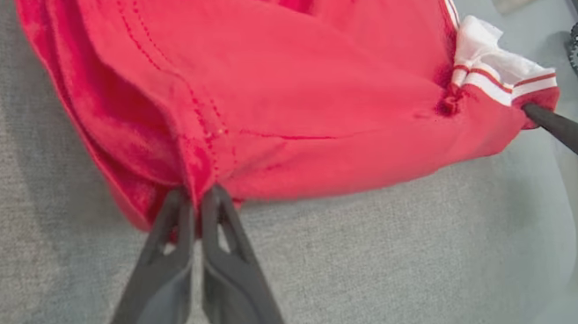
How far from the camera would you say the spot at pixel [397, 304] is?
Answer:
266 mm from the camera.
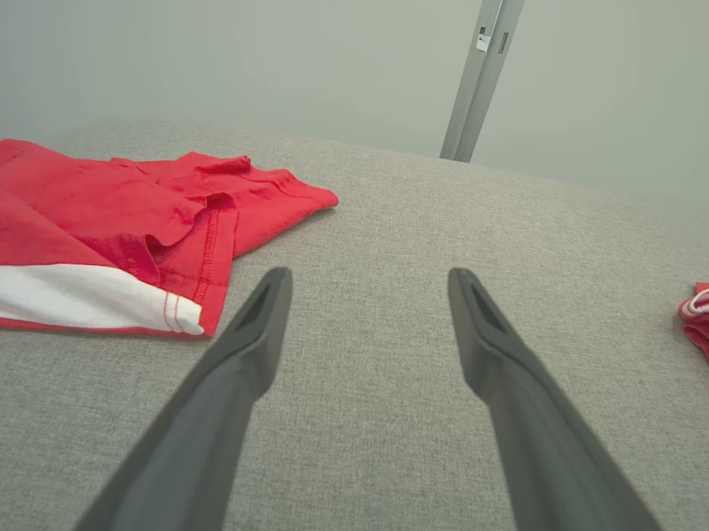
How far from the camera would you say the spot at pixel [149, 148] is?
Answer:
394 mm from the camera.
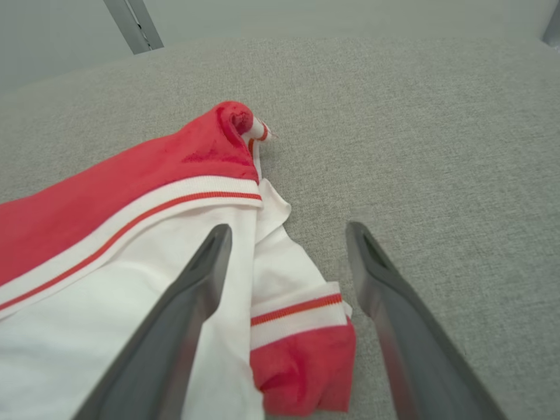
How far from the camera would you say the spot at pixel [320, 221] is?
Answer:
164 mm from the camera.
